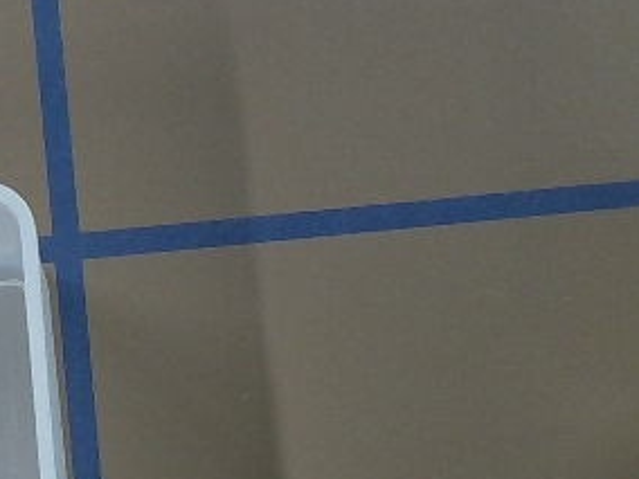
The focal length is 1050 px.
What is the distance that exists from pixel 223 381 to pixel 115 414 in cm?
4.1

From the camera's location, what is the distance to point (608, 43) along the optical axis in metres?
0.415

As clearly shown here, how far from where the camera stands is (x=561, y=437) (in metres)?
0.391

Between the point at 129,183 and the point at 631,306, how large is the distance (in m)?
0.191

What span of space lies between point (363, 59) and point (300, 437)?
0.142 meters

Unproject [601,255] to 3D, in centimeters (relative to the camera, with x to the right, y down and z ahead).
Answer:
(10.4, 0.6, 40.3)

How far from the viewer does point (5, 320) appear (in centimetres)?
36.7

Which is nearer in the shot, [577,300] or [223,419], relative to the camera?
[223,419]

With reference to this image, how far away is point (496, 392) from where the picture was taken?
1.279ft

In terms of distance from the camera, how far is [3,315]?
14.44 inches

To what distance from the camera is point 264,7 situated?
398mm

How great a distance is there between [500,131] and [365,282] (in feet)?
0.251

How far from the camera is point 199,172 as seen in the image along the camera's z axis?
38.5cm

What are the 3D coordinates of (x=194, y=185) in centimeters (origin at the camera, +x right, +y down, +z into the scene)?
(-4.6, -2.0, 38.5)

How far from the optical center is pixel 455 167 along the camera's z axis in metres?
0.400

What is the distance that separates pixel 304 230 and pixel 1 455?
0.450 ft

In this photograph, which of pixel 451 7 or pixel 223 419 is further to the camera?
pixel 451 7

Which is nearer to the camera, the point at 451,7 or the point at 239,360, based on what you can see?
the point at 239,360

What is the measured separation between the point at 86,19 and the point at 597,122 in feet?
0.639

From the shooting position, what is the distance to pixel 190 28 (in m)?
0.393

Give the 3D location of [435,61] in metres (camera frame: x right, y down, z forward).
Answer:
(0.043, -0.066, 0.404)
